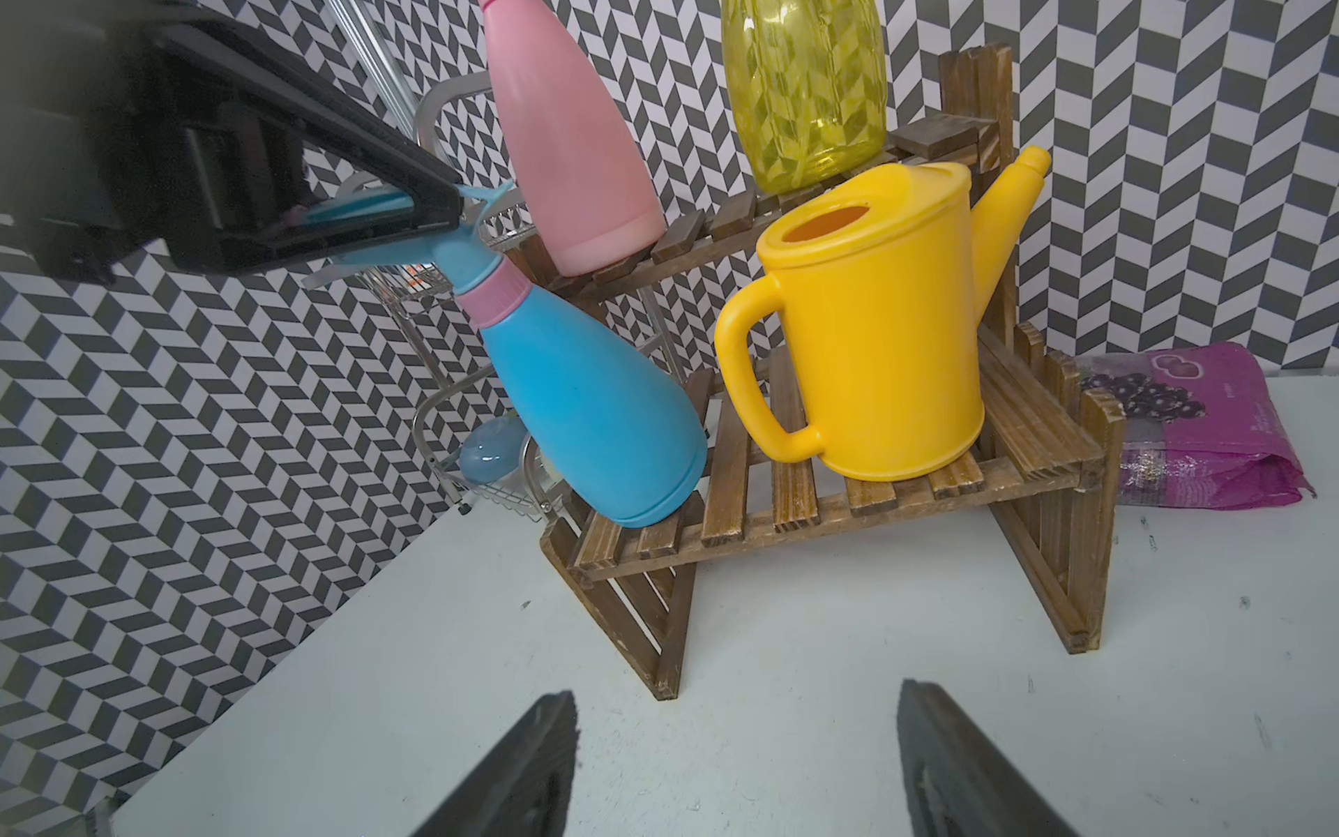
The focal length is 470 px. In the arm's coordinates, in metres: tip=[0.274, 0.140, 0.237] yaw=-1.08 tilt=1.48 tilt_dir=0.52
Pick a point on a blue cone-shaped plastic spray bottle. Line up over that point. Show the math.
Blue cone-shaped plastic spray bottle: pixel (595, 406)
Where the gripper would land: below the image
Gap right in the image ≈ -0.064 m
Gap up in the image ≈ 0.159 m
Image right, in the arm's axes = (cos(yaw), sin(yaw)) = (cos(-1.08), sin(-1.08)) = (0.471, -0.882)
Image up, in the arm's axes = (-sin(yaw), cos(yaw)) = (0.882, 0.471)
Move = gap right × image right + gap up × image up = -0.064 × (0.471, -0.882) + 0.159 × (0.882, 0.471) = (0.110, 0.131) m
New position = tip + move = (0.274, 0.140) + (0.110, 0.131) = (0.384, 0.271) m
Length of the move = √(0.110² + 0.131²) = 0.171 m
Lined up already (within 0.02 m)? 0.171 ≥ 0.02, so no
